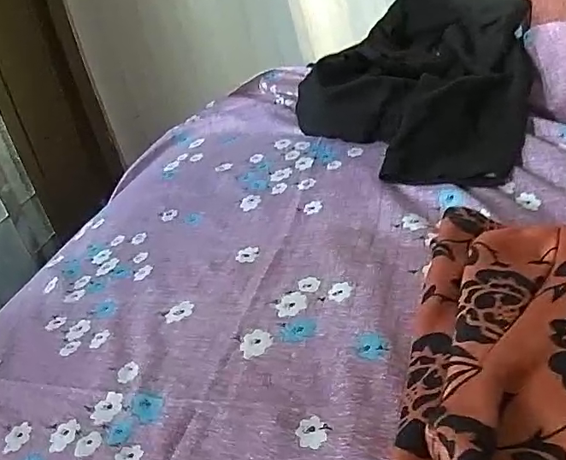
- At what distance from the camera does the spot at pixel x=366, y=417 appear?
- 0.251 m.
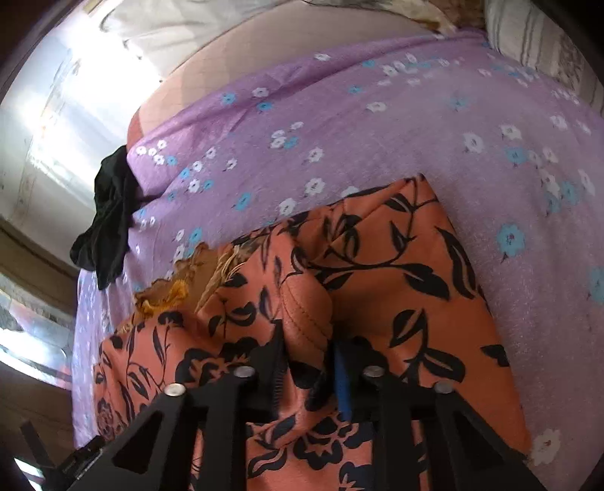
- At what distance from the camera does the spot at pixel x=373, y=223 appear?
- 0.133 m.
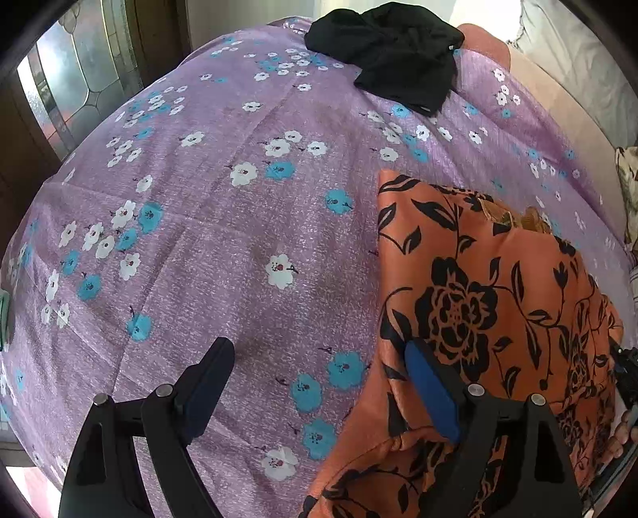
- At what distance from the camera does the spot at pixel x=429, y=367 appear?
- 0.087 m.
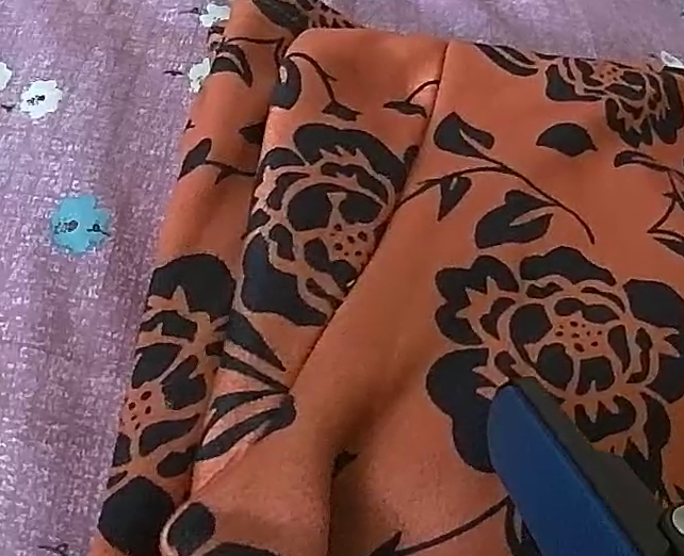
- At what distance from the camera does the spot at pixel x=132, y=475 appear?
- 0.121 m.
